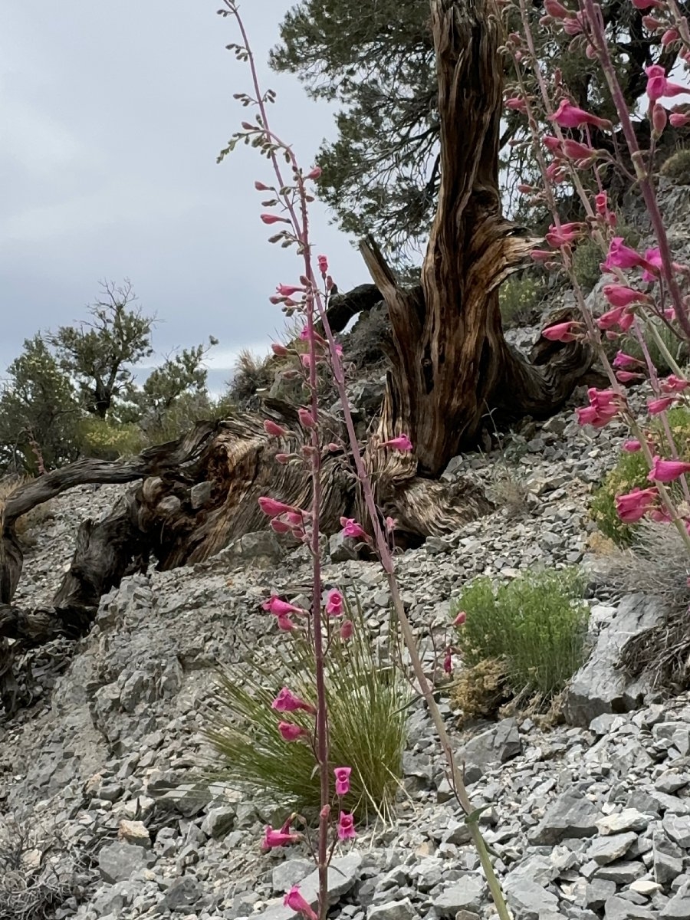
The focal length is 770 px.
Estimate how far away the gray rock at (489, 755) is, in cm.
292.8
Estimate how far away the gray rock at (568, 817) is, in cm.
228.9
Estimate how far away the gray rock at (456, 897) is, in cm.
212.5
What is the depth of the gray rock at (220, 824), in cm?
322.5
